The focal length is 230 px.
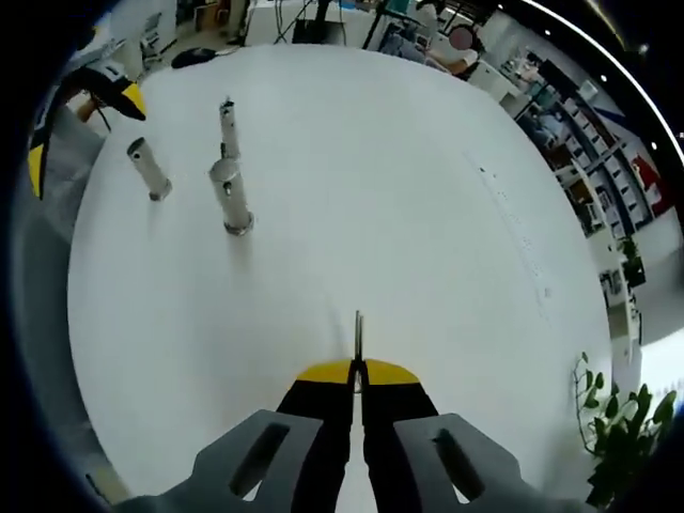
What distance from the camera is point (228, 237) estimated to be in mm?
160

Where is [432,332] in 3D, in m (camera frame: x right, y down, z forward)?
(0.068, 0.063, 0.181)

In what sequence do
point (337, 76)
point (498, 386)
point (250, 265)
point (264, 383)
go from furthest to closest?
1. point (337, 76)
2. point (498, 386)
3. point (250, 265)
4. point (264, 383)

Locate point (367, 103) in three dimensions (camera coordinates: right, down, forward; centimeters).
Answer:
(2.1, -24.1, 28.5)

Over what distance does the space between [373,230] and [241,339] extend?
141 mm

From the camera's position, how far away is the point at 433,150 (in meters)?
0.282

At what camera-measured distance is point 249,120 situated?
211mm

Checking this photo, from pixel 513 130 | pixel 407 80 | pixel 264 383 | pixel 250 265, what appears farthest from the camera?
pixel 513 130

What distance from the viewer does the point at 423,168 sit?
0.257 m

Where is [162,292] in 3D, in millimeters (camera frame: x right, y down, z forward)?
(-147, 25, 128)

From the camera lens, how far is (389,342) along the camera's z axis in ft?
0.550

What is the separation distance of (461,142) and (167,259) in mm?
436

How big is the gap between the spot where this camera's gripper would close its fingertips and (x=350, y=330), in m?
0.039

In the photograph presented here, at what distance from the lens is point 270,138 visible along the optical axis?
20.8 cm

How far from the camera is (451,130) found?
330 mm

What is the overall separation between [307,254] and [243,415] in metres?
0.132

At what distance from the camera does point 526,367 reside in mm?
200

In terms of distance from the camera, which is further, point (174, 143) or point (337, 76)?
point (337, 76)

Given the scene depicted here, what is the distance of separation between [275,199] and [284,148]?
6.9cm

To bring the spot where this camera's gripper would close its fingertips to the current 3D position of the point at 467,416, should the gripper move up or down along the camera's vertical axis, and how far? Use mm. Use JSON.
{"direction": "down", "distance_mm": 89}

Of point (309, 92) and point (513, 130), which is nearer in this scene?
point (309, 92)

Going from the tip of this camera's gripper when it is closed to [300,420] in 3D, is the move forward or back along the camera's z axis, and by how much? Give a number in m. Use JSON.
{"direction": "back", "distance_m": 0.071}

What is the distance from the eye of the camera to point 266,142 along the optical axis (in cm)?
20.5

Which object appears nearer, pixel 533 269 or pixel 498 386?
pixel 498 386

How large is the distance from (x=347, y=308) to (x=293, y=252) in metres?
0.060

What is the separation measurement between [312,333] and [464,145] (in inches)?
14.72

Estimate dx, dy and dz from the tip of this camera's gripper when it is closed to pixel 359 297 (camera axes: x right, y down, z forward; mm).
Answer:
(1, -33, 49)
